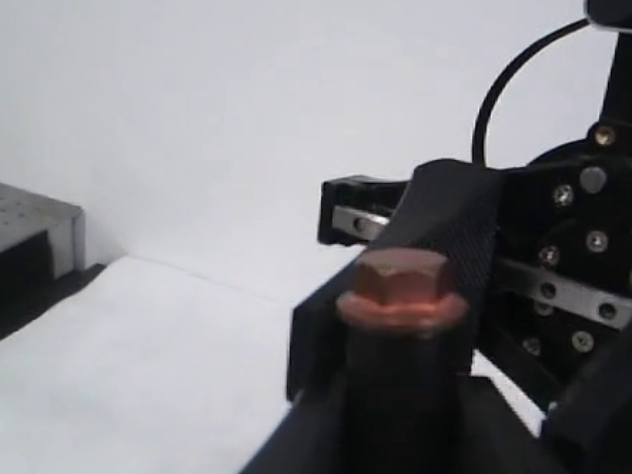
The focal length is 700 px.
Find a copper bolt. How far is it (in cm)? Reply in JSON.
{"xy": [401, 291], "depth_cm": 10.3}
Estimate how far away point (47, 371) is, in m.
0.639
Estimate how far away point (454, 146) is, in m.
0.654
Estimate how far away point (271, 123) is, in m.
0.689
